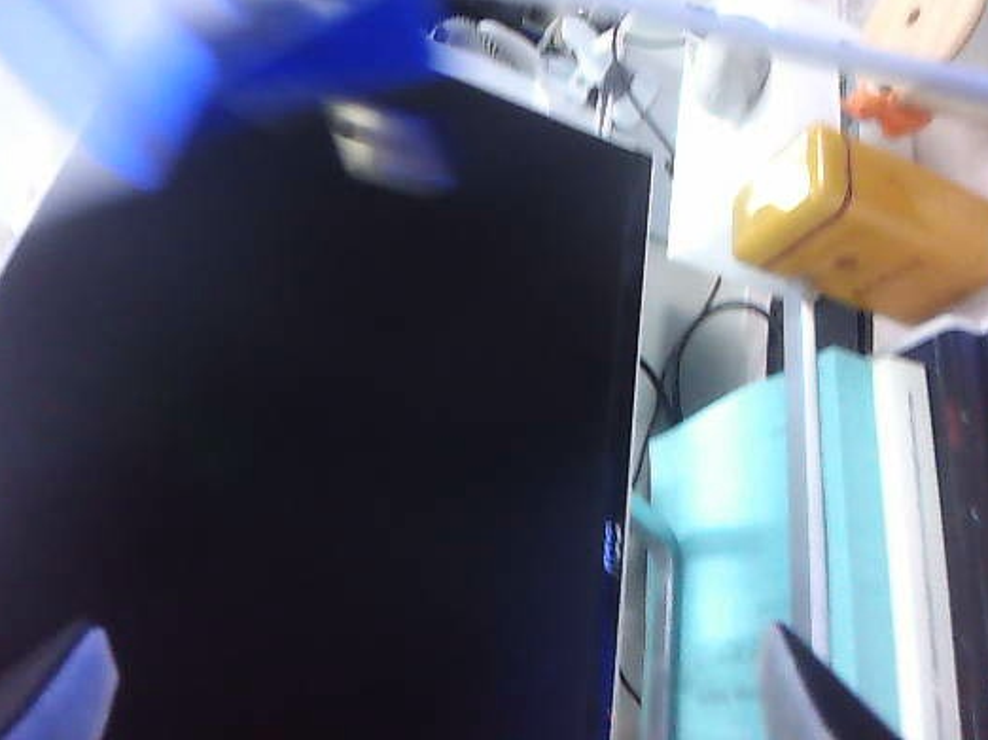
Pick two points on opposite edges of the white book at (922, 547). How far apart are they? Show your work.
Actual span ≈ 2.5 cm
Endpoints: (887, 550), (942, 546)
Span in pixels = sqrt((942 - 887)^2 + (550 - 546)^2) = 55 px
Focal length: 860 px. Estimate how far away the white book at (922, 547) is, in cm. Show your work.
Depth = focal length * actual span / span in pixels = 860 * 2.5 / 55 = 39.1 cm
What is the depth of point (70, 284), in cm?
38.0
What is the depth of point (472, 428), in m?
0.42
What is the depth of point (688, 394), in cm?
68.5
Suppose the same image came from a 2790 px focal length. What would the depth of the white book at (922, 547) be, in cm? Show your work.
Depth = focal length * actual span / span in pixels = 2790 * 2.5 / 55 = 126.8 cm
